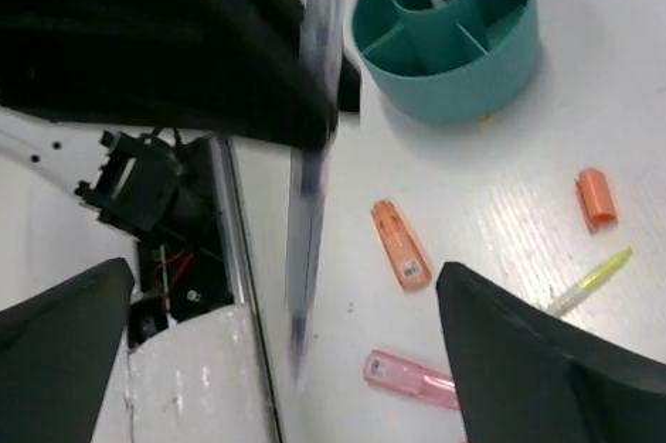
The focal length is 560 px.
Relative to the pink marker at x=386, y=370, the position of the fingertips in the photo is higher.
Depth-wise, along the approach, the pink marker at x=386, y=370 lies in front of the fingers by 9.9cm.
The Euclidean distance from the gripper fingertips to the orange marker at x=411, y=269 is 32.5cm.
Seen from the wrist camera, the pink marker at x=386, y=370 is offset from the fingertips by 7.0cm to the right.
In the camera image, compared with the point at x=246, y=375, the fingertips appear higher.
